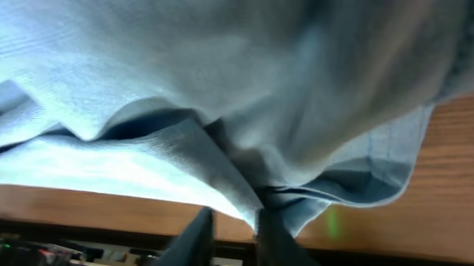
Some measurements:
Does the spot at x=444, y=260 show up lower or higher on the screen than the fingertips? The spot at x=444, y=260 is lower in the picture.
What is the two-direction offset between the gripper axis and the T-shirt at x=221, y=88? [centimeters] You'd move 0.4 centimeters to the left and 5.1 centimeters up.
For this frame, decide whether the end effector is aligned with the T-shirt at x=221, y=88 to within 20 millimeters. nope
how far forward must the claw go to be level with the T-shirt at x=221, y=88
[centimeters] 0.6 centimeters ahead.
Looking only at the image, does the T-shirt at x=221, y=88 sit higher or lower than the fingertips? In the image, the T-shirt at x=221, y=88 appears higher than the fingertips.
